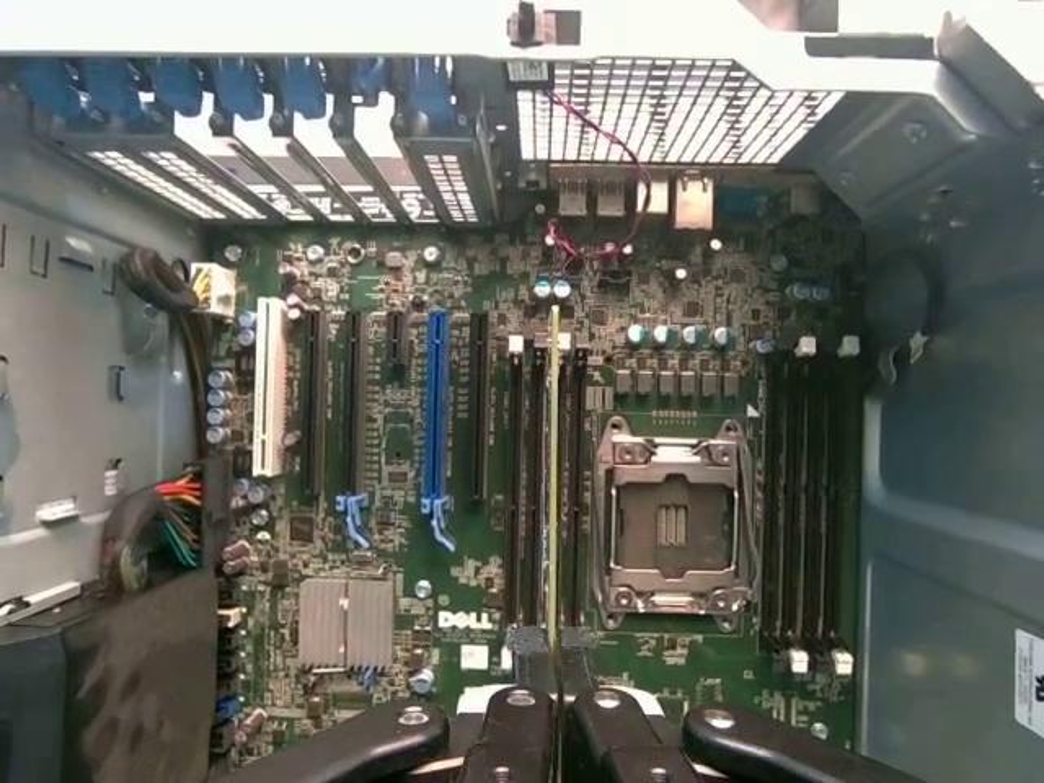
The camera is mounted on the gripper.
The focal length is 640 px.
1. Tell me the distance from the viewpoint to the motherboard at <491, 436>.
31.8 cm
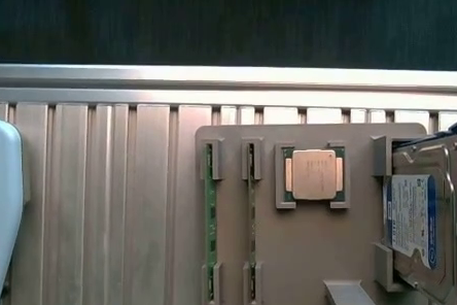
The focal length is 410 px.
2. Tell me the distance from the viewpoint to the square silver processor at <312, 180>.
35.3 cm
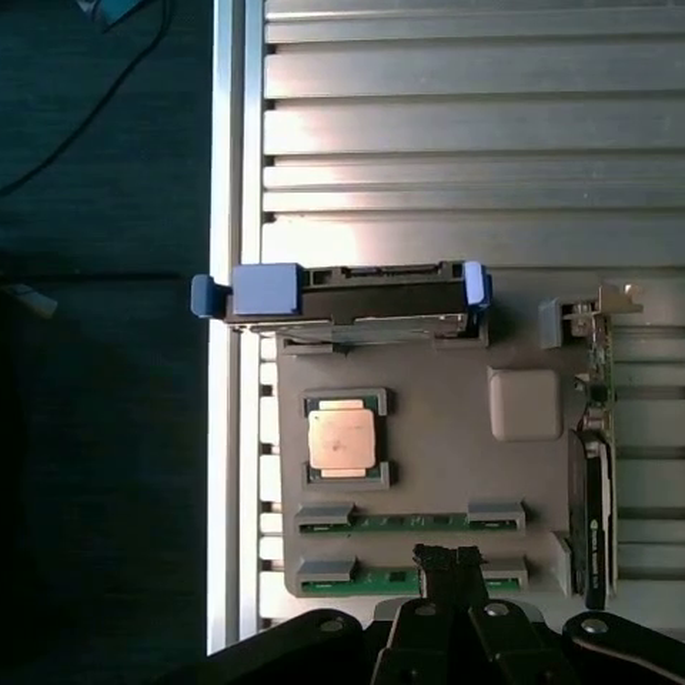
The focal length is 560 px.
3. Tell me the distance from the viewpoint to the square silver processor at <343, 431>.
36.1 cm
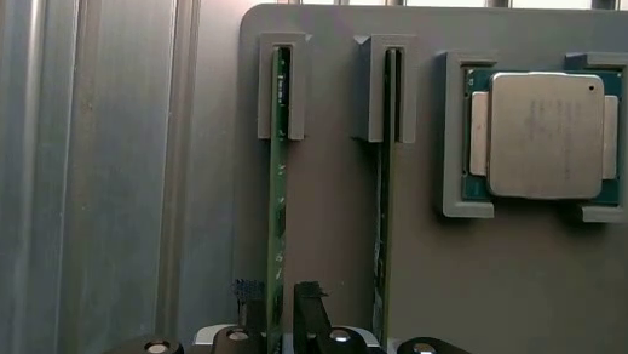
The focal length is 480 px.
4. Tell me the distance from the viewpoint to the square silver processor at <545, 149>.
16.0 cm
